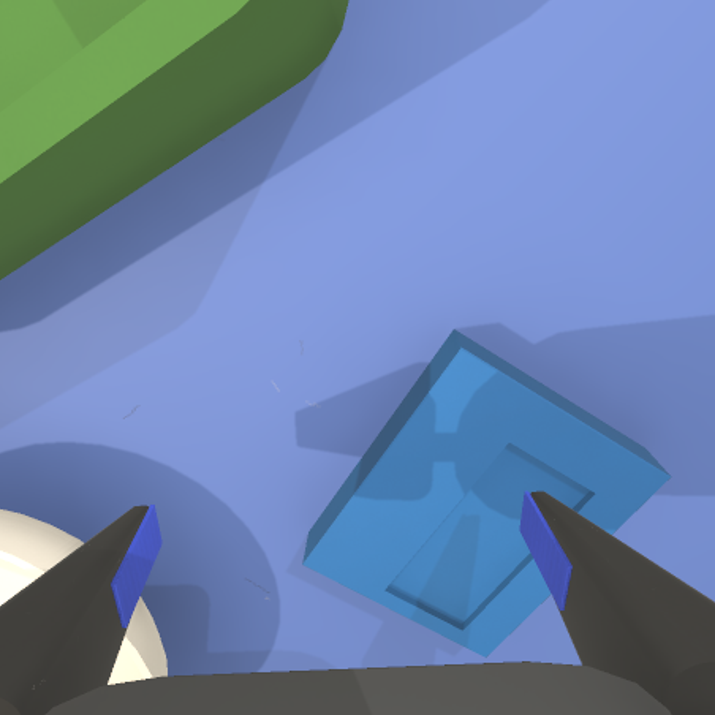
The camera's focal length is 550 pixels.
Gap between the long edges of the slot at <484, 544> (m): 0.03
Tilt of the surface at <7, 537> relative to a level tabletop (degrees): 80
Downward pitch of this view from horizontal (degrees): 71
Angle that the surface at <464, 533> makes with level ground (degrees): 0
